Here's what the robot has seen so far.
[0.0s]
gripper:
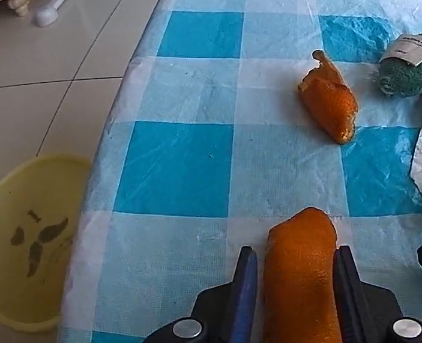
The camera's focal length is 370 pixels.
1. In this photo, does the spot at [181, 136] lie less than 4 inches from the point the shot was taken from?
nope
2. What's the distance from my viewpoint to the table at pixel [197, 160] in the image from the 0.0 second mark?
7.4 inches
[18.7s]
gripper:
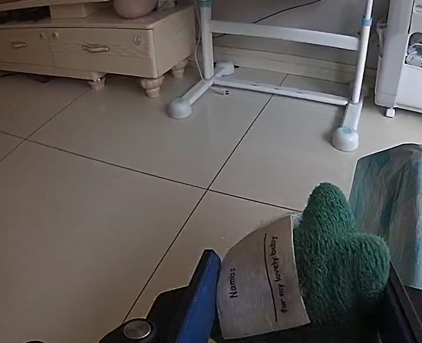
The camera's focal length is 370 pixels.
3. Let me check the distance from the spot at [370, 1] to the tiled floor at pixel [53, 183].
44.8 inches
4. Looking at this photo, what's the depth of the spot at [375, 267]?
3.7 inches
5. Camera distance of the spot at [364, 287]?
3.7 inches
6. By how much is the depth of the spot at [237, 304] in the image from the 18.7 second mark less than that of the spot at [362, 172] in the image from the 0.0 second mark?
2.6 inches
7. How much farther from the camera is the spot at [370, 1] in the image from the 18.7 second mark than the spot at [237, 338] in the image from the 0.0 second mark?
36.1 inches
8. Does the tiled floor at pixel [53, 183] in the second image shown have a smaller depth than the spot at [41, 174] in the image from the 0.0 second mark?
nope
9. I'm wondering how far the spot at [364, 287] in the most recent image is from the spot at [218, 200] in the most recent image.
34.3 inches
